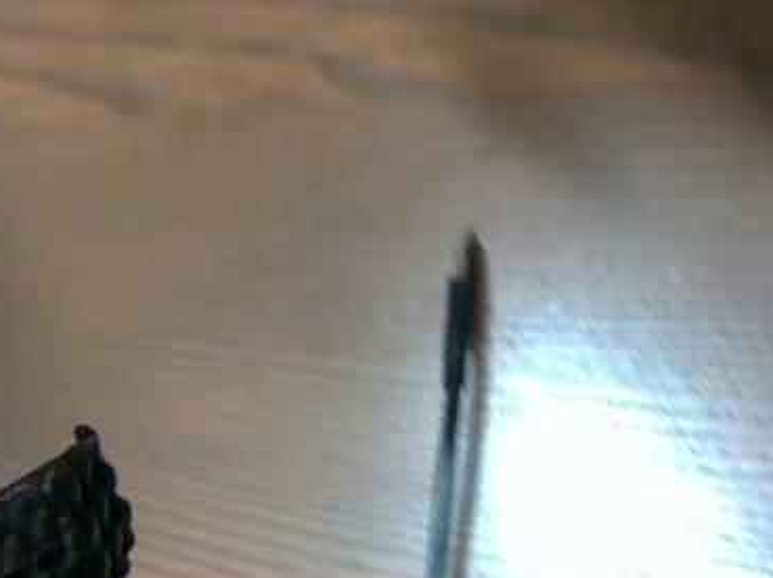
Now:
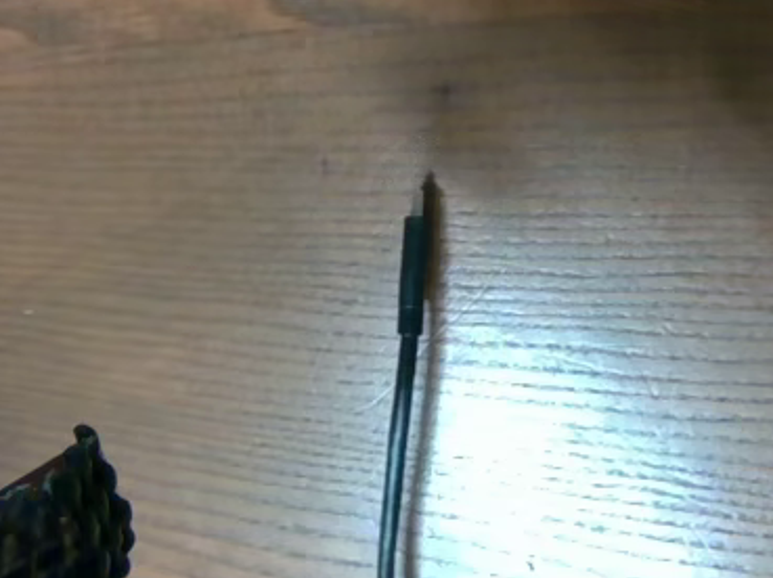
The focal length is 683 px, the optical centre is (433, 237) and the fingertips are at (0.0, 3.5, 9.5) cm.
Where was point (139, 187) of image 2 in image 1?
[205, 242]
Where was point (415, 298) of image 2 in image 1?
[459, 352]
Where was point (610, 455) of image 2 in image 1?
[652, 506]
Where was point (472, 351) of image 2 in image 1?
[516, 401]
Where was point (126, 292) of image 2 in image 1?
[194, 338]
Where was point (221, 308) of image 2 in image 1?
[279, 355]
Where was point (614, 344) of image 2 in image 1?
[653, 398]
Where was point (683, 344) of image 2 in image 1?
[722, 400]
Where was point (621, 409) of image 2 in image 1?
[661, 461]
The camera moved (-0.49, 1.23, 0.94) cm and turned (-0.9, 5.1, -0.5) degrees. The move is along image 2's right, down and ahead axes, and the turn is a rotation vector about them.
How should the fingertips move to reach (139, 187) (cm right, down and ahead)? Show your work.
In image 1: (205, 242)
Lens distortion: small
With the camera's turn undone = (205, 242) rotated by (0.9, -5.1, 0.5) degrees = (135, 229)
Shift in y = 229 - 187 = 42 px
Pixels from centre = 229 - 237 = -8 px
Depth = (focal length * move down - pixels from centre * move ahead) / shift = (683 * 1.23 - (-8) * 0.94) / 42 = (840.09 - (-7.52)) / 42 = 847.61 / 42 = 20.2 cm
Right of the camera = (x - centre x) * depth / focal length = (139 - 433) * 20.2 / 683 = -8.7 cm
Down from the camera = (y - centre y) * depth / focal length = (187 - 237) * 20.2 / 683 = -1.5 cm
From the fingertips = (right, down, depth) - fingertips = (-8.7, -1.5, 20.2) - (0.0, 3.5, 9.5) = (-8.7, -5.0, 10.7) cm
Between the fingers? no
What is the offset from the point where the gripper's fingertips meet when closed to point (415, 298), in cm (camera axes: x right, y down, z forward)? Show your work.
In image 1: (459, 352)
Lens distortion: small
With the camera's turn undone = (459, 352) rotated by (0.9, -5.1, 0.5) degrees = (397, 341)
Shift in y = 341 - 298 = 43 px
Pixels from centre = 341 - 237 = 104 px
Depth = (focal length * move down - pixels from centre * move ahead) / shift = (683 * 1.23 - 104 * 0.94) / 43 = (840.09 - 97.76) / 43 = 742.33 / 43 = 17.3 cm
Right of the camera = (x - centre x) * depth / focal length = (415 - 433) * 17.3 / 683 = -0.5 cm
Down from the camera = (y - centre y) * depth / focal length = (298 - 237) * 17.3 / 683 = 1.5 cm
From the fingertips = (right, down, depth) - fingertips = (-0.5, 1.5, 17.3) - (0.0, 3.5, 9.5) = (-0.5, -2.0, 7.8) cm
Between the fingers? no
